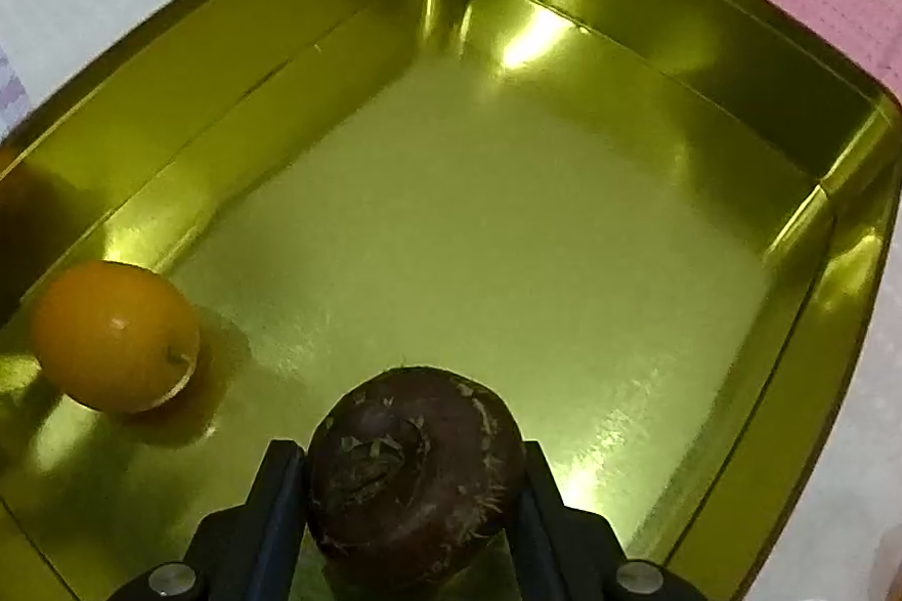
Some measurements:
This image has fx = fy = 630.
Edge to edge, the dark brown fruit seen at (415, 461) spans 3.7 cm.
